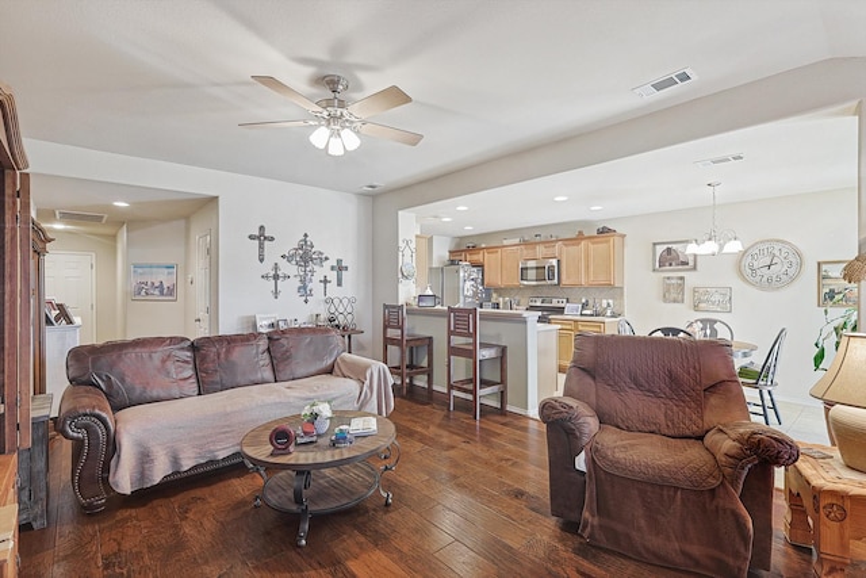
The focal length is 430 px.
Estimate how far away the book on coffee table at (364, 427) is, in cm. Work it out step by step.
Edges: (349, 426), (377, 426)
Real size ≈ 16.4 cm
Apparent size = 377 − 349 = 28 px
Depth = focal length × real size / apparent size = 430 × 16.4 / 28 = 251.9 cm
